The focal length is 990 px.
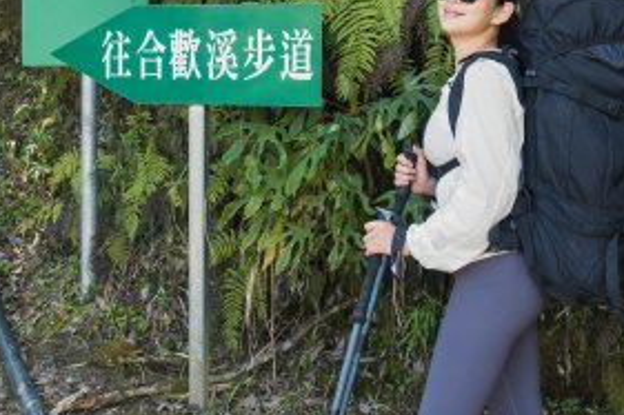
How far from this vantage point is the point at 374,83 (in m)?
3.73

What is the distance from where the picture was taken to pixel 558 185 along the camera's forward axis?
2754mm

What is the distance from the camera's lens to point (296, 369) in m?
4.27

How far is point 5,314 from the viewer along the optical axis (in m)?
4.96

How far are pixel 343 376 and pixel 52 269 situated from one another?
2672 mm

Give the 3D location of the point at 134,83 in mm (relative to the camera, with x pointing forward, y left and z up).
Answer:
(3753, 680, 475)

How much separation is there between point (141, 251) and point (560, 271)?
2.61 meters

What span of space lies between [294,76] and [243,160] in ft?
2.18

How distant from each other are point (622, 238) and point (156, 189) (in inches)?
98.4

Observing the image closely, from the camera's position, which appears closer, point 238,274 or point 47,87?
point 238,274

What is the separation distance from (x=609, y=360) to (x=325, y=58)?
1.65m

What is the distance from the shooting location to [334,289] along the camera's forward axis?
4279mm

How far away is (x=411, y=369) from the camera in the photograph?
4.20m

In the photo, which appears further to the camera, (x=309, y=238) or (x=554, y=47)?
(x=309, y=238)

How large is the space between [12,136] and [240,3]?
306cm

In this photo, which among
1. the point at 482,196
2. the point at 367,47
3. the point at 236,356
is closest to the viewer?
the point at 482,196

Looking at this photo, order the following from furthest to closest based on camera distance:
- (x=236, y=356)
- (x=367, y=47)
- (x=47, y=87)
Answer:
(x=47, y=87) → (x=236, y=356) → (x=367, y=47)

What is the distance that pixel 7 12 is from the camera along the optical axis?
6.89 metres

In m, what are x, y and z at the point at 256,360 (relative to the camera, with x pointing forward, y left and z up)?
(4.30, 0.24, -0.65)

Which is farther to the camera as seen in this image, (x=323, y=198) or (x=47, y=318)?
(x=47, y=318)

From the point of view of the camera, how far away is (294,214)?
3976mm

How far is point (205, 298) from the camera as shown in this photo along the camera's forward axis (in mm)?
4001

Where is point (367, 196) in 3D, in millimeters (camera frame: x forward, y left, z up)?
(3964, -218, 46)
